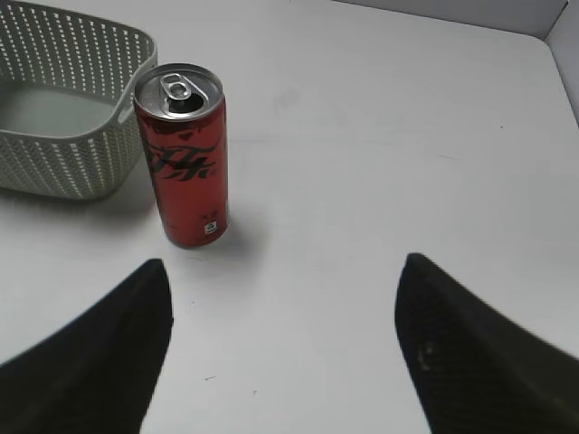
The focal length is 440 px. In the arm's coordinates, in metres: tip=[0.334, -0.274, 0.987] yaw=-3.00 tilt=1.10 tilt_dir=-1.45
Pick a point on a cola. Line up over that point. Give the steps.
Cola: at (185, 158)
Spot straight below the gripper: below the image
Offset right in the image ≈ -0.056 m
Offset up in the image ≈ 0.139 m
Image right, in the arm's axes = (cos(yaw), sin(yaw)) = (cos(-3.00), sin(-3.00)) = (-0.990, -0.141)
Image up, in the arm's axes = (-sin(yaw), cos(yaw)) = (0.141, -0.990)
Move = offset right × image right + offset up × image up = -0.056 × (-0.990, -0.141) + 0.139 × (0.141, -0.990) = (0.075, -0.130) m
New position = tip + move = (0.334, -0.274) + (0.075, -0.130) = (0.409, -0.404) m
Distance to move = √(0.075² + (-0.130)²) = 0.150 m
Lined up before moving (within 0.02 m)? 0.150 ≥ 0.02, so no
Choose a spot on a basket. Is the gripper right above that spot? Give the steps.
Basket: at (63, 173)
Spot straight below the gripper: below the image
Offset right in the image ≈ -0.155 m
Offset up in the image ≈ 0.172 m
Image right, in the arm's axes = (cos(yaw), sin(yaw)) = (cos(-3.00), sin(-3.00)) = (-0.990, -0.141)
Image up, in the arm's axes = (-sin(yaw), cos(yaw)) = (0.141, -0.990)
Move = offset right × image right + offset up × image up = -0.155 × (-0.990, -0.141) + 0.172 × (0.141, -0.990) = (0.178, -0.148) m
New position = tip + move = (0.334, -0.274) + (0.178, -0.148) = (0.512, -0.422) m
Distance to move = √(0.178² + (-0.148)²) = 0.231 m
Lined up (within 0.02 m)? 0.231 ≥ 0.02, so no
